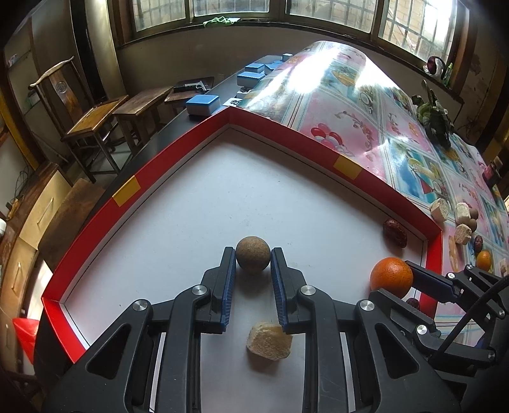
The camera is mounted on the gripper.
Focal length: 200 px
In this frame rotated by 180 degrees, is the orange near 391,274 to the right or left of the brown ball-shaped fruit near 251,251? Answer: Left
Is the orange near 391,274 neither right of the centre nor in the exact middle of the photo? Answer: No
